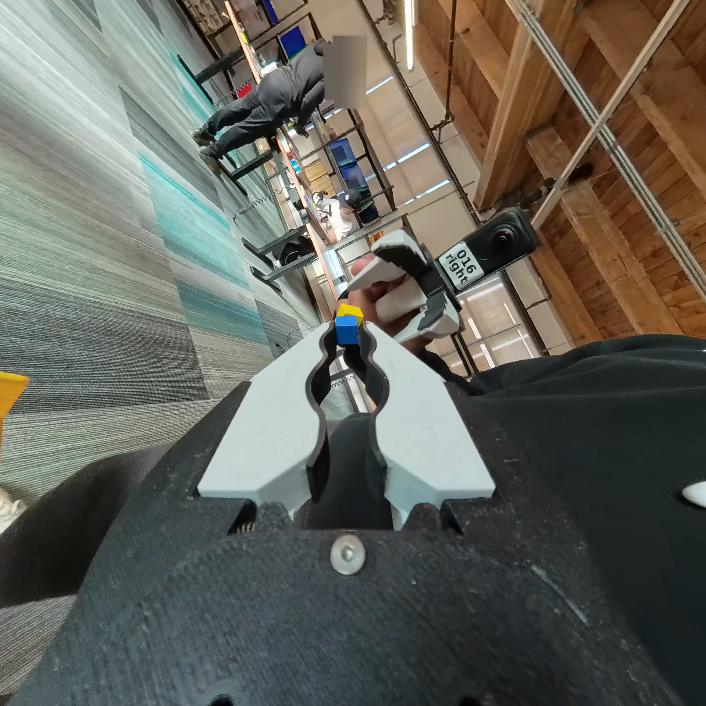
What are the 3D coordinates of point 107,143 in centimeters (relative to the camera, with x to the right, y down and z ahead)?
(-139.7, -119.2, 168.6)

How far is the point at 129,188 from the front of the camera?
5.604ft

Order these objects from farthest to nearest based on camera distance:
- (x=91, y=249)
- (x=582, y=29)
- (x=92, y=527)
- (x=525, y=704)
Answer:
(x=582, y=29) → (x=91, y=249) → (x=92, y=527) → (x=525, y=704)

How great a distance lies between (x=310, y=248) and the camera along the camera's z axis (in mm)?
3426

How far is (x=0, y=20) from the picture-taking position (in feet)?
4.419

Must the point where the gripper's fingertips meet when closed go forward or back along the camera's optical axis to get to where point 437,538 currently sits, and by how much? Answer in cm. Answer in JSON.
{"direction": "back", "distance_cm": 10.0}

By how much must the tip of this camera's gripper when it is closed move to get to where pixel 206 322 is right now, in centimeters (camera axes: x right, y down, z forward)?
(-92.3, -18.0, 171.9)

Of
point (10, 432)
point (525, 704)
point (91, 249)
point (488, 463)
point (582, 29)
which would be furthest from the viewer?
point (582, 29)

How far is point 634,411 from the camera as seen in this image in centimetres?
22.3

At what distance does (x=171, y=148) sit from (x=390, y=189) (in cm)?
340.4

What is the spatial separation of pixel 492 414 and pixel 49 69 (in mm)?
2561

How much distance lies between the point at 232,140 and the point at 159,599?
3.542 metres

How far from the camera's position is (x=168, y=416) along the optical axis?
4.321 feet

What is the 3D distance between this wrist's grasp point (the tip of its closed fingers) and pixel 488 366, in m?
4.842

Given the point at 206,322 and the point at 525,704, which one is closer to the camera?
the point at 525,704

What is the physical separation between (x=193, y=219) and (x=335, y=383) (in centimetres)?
222.3

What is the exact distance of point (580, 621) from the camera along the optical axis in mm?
44

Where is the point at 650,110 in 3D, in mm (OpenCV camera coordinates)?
(2007, -1632, 1997)

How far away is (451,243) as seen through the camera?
4656mm

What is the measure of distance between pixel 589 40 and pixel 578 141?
77.4cm

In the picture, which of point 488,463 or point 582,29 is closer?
point 488,463

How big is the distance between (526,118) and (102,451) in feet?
14.372

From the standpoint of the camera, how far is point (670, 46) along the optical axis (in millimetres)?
1975

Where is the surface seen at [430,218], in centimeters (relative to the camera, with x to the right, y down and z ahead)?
(126.5, -221.2, 486.2)

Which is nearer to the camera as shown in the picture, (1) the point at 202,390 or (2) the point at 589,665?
(2) the point at 589,665

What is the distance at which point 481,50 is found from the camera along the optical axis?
356.0 centimetres

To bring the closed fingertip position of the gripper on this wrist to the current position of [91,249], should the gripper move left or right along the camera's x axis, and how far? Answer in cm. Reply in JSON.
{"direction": "left", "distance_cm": 115.0}
